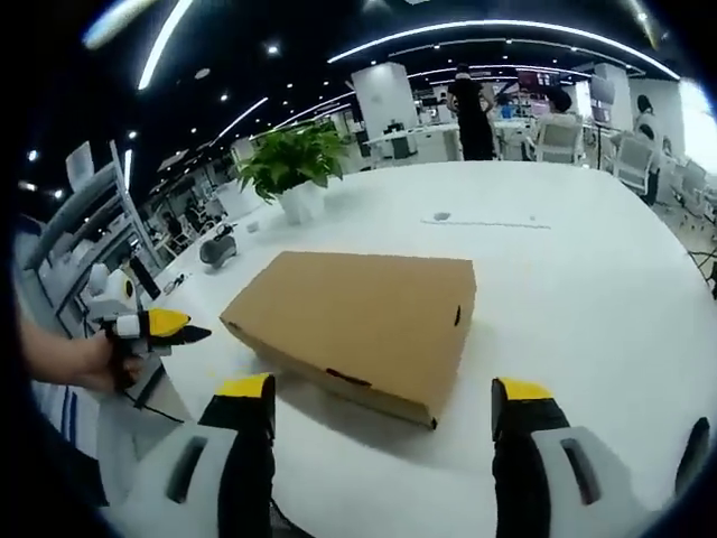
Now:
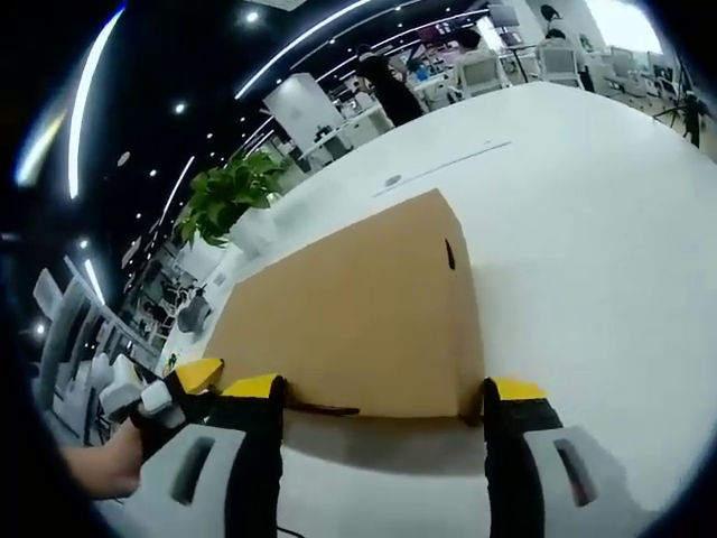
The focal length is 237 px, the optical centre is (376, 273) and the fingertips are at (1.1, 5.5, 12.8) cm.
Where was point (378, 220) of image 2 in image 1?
[414, 263]
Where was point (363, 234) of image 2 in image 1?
[397, 269]
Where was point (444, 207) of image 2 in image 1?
[469, 277]
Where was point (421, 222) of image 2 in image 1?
[447, 283]
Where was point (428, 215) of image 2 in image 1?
[454, 280]
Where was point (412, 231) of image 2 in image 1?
[440, 287]
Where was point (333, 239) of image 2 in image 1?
[371, 259]
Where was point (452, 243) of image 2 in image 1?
[462, 308]
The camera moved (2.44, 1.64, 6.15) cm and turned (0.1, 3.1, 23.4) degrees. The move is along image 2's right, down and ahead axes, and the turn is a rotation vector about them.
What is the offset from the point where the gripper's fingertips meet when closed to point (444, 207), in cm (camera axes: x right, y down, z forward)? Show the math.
Same point in image 1: (469, 277)
Lens distortion: small
With the camera's turn undone = (469, 277) rotated by (-0.1, -3.1, -23.4) degrees = (449, 243)
Shift in y = 243 - 207 = 36 px
Pixels from centre = 243 - 273 = -30 px
Depth = (focal length * move down - pixels from centre * move ahead) / shift = (237 * 1.64 - (-30) * 6.15) / 36 = (388.68 - (-184.5)) / 36 = 573.18 / 36 = 15.9 cm
Right of the camera ≈ 4.8 cm
Down from the camera ≈ -4.7 cm
Offset = (right, down, depth) - fingertips = (4.8, -4.7, 15.9) - (1.1, 5.5, 12.8) = (3.7, -10.2, 3.1) cm
Between the fingers? no
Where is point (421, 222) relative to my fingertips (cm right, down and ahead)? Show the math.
Same point in image 1: (447, 283)
Lens distortion: small
With the camera's turn undone = (447, 283) rotated by (-0.1, -3.1, -23.4) degrees = (432, 257)
Shift in y = 257 - 222 = 35 px
Pixels from centre = 257 - 273 = -16 px
Depth = (focal length * move down - pixels from centre * move ahead) / shift = (237 * 1.64 - (-16) * 6.15) / 35 = (388.68 - (-98.4)) / 35 = 487.08 / 35 = 13.9 cm
Right of the camera = (x - centre x) * depth / focal length = (421 - 376) * 13.9 / 237 = 2.6 cm
Down from the camera = (y - centre y) * depth / focal length = (222 - 273) * 13.9 / 237 = -3.0 cm
Offset = (right, down, depth) - fingertips = (2.6, -3.0, 13.9) - (1.1, 5.5, 12.8) = (1.5, -8.5, 1.1) cm
Between the fingers? no
